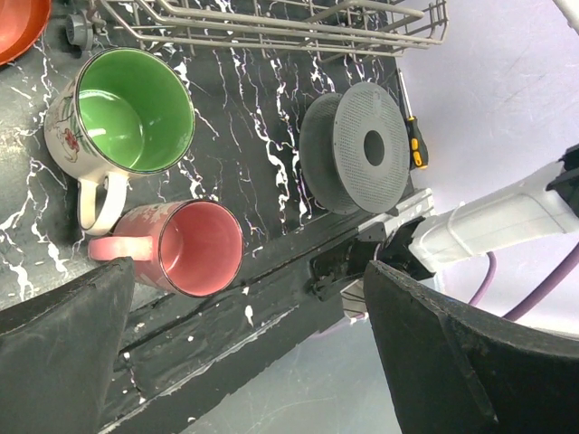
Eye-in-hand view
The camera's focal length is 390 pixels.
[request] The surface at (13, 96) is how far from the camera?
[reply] around 33.0 cm
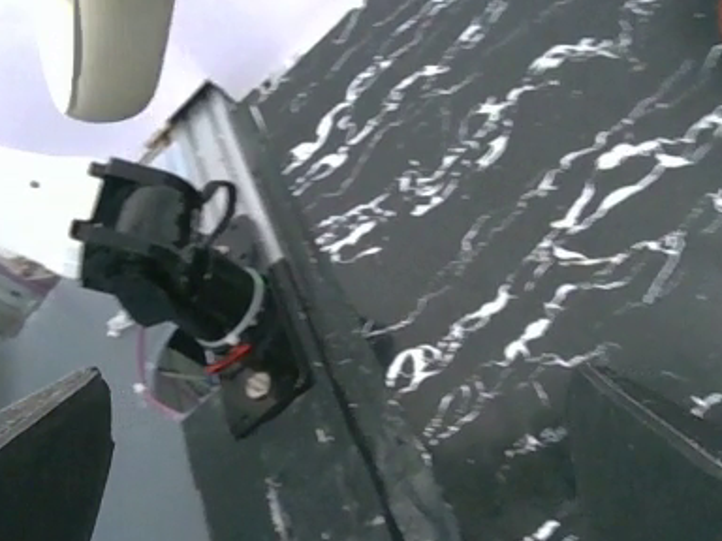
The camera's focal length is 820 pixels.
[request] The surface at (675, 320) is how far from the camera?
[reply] around 39.1 cm
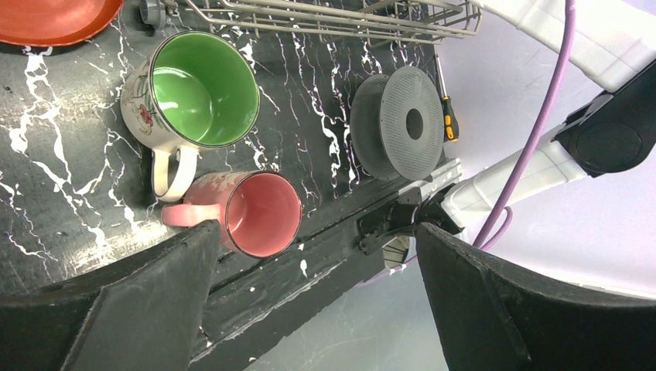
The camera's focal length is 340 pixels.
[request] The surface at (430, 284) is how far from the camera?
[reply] around 12.9 cm
